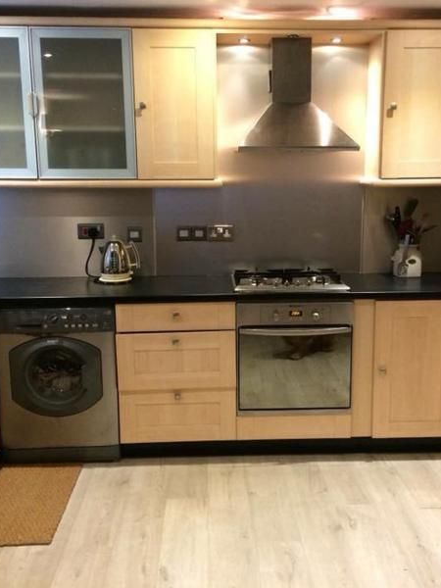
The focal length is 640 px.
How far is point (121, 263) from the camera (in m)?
3.406
